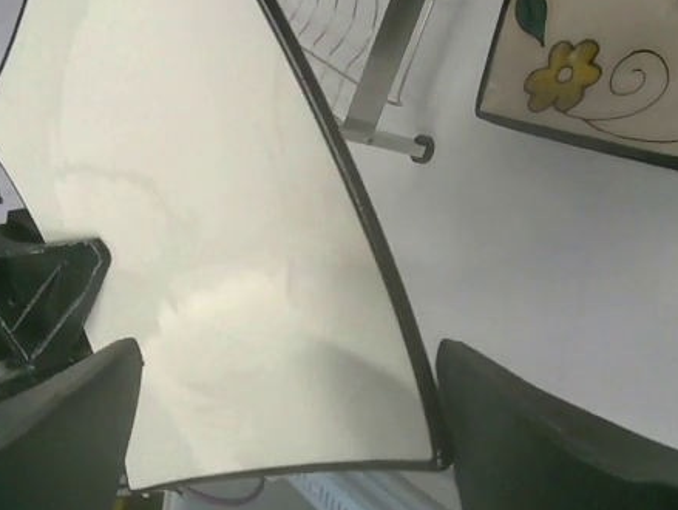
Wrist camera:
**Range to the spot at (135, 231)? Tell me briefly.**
The distance from the camera to the spot at (135, 231) is 23.7 cm.

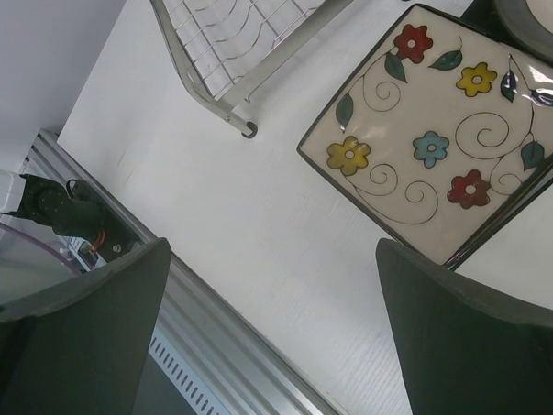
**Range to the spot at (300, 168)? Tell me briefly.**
The distance from the camera to the spot at (300, 168) is 46.0 cm.

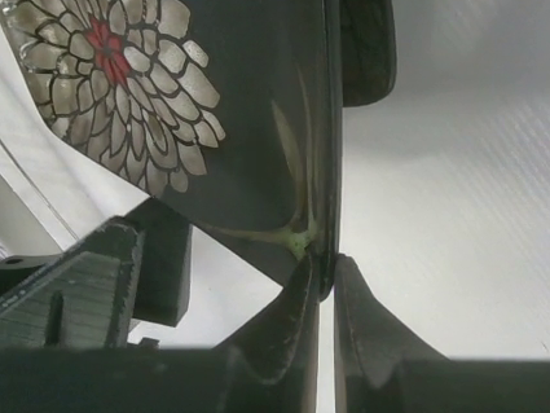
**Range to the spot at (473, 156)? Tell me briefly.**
The distance from the camera to the spot at (473, 156) is 16.6 cm.

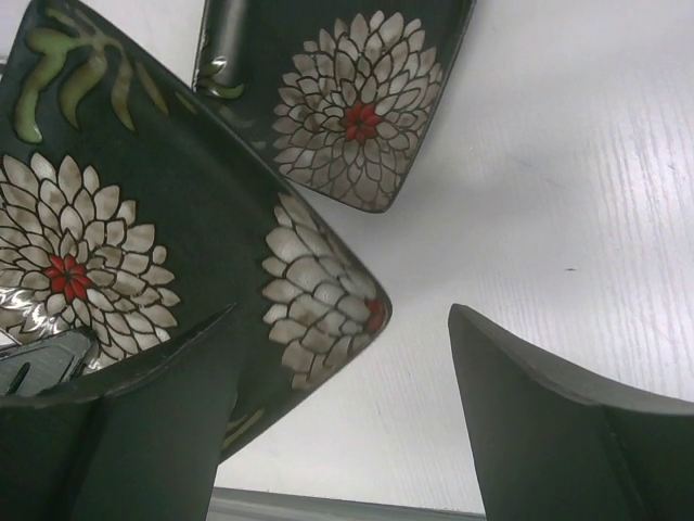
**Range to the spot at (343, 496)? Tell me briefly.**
The distance from the camera to the spot at (343, 496) is 38.7 cm.

